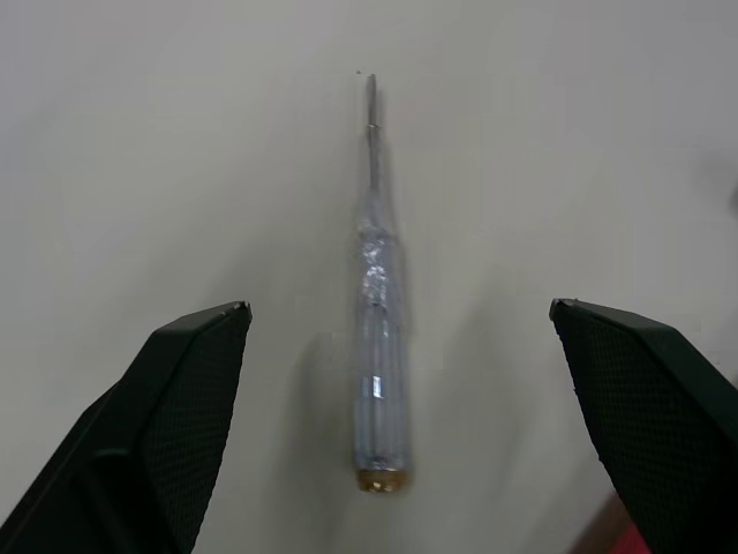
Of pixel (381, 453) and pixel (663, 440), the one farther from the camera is pixel (381, 453).
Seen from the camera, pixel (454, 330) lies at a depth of 14.0 cm.
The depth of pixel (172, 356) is 6.8 cm.
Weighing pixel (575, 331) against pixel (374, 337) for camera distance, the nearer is pixel (575, 331).
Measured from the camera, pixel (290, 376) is 13.6 cm away.
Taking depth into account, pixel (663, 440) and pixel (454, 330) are 7.7 cm apart.
